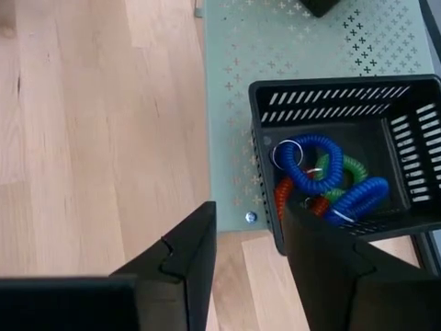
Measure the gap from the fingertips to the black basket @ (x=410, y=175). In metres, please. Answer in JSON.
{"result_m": 0.198}
